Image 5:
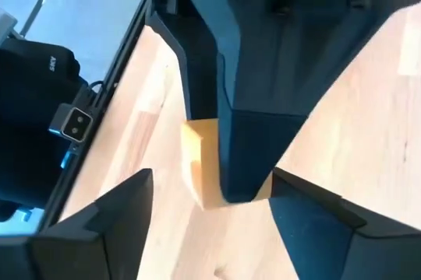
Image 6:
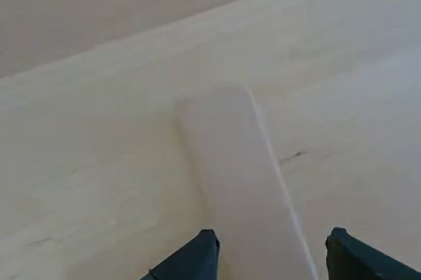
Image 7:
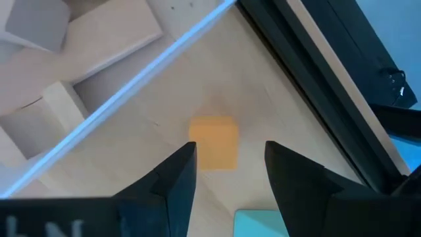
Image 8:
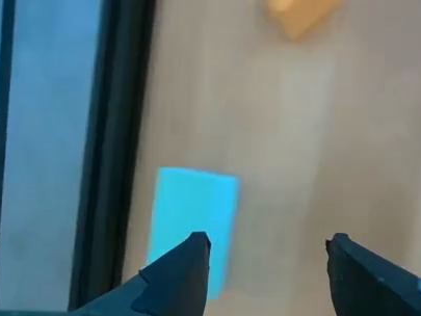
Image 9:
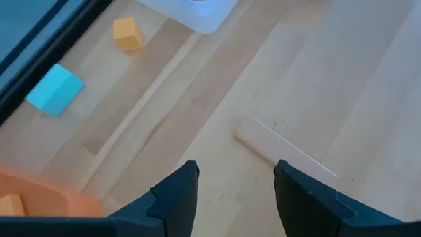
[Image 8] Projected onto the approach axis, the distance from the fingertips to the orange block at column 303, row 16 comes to 79 millimetres.
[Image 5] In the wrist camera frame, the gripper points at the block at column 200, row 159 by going up.
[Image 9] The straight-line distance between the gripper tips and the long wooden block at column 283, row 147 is 187 millimetres.
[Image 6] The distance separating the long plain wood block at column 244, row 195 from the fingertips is 36 millimetres.
